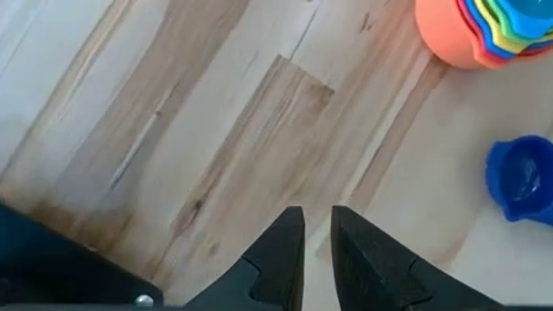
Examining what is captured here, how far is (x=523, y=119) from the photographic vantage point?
28.0 cm

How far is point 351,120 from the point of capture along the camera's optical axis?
261mm

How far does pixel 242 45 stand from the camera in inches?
9.89

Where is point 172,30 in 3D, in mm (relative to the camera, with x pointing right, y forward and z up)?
(-64, 245, 77)

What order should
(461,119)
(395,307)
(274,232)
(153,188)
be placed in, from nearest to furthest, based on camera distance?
(395,307), (274,232), (153,188), (461,119)

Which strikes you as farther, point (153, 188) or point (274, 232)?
point (153, 188)

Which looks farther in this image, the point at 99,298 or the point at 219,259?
the point at 219,259

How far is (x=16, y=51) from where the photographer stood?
23.3 centimetres

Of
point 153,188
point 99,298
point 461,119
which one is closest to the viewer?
point 99,298

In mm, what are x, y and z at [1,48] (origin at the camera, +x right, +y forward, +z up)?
(-158, 232, 62)

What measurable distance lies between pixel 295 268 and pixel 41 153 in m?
0.217

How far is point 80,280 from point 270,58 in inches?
6.64

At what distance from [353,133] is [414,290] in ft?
0.671

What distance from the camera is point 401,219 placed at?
267 millimetres

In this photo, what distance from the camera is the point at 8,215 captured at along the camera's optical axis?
0.211 meters

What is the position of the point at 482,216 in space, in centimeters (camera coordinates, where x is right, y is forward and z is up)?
(14.4, 27.5, -4.3)

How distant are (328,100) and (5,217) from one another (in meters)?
0.195

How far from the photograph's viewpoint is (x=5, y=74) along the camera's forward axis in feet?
0.761

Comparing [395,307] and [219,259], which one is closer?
[395,307]

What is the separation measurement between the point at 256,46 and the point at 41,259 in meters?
0.172

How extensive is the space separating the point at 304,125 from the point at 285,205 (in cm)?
5.3

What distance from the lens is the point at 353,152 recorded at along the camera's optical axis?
262mm

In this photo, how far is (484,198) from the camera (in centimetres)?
27.6
